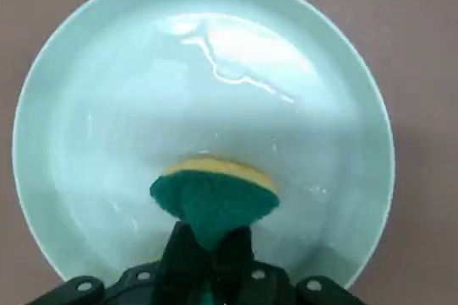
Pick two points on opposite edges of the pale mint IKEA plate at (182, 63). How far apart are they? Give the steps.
True size ≈ 17.7 cm
Opposite edges: (15, 123), (390, 129)
Apparent size = √((390 − 15)² + (129 − 123)²) = 375 px
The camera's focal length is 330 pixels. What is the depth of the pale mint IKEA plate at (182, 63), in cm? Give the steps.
Distance from the camera = focal length × true size ÷ apparent size = 330 × 17.7 ÷ 375 = 15.6 cm
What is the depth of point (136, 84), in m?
0.166
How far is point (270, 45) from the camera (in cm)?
15.4
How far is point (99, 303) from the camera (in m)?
0.094
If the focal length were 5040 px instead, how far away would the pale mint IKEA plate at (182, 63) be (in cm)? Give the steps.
Distance from the camera = focal length × true size ÷ apparent size = 5040 × 17.7 ÷ 375 = 237.9 cm
